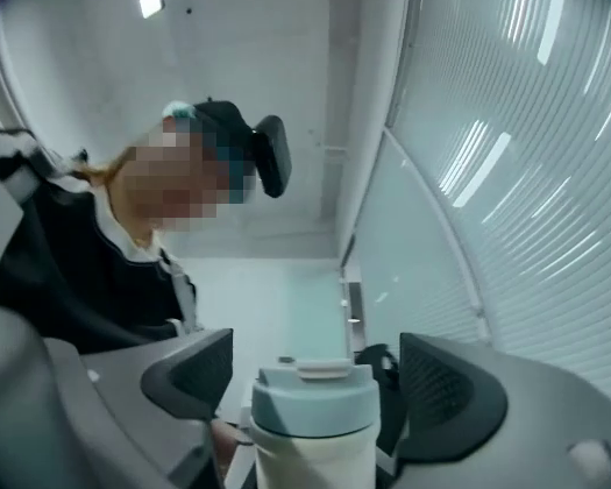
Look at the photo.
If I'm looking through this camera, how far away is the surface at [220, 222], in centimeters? 313.0 cm.
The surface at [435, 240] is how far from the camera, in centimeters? 60.8 cm.
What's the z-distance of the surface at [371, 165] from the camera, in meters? 1.288 m.
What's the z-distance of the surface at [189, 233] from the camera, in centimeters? 302.5 cm.
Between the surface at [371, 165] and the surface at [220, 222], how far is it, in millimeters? 2804 mm.
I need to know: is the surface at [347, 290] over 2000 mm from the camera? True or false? True.
